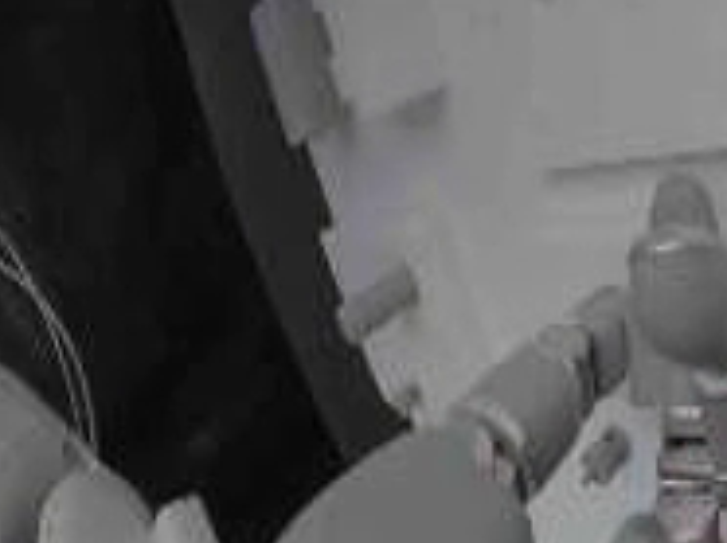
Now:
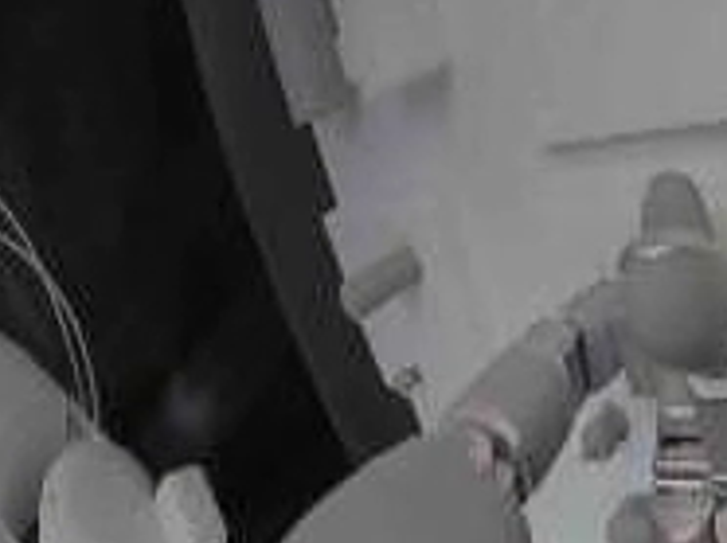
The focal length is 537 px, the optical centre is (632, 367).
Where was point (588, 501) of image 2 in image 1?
[589, 523]
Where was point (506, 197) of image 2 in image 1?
[504, 220]
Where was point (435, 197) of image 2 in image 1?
[433, 219]
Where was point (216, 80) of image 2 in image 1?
[212, 96]
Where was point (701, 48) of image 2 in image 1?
[702, 75]
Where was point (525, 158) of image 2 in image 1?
[523, 182]
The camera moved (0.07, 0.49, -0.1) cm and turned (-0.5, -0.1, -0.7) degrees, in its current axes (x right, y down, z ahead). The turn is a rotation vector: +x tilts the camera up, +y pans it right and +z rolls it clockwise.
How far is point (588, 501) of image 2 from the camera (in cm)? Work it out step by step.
In image 1: (589, 523)
Lens distortion: too large to triangulate
Estimated depth ~ 22.7 cm
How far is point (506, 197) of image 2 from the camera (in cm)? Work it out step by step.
In image 1: (504, 220)
Lens distortion: too large to triangulate
Estimated depth ~ 17.8 cm
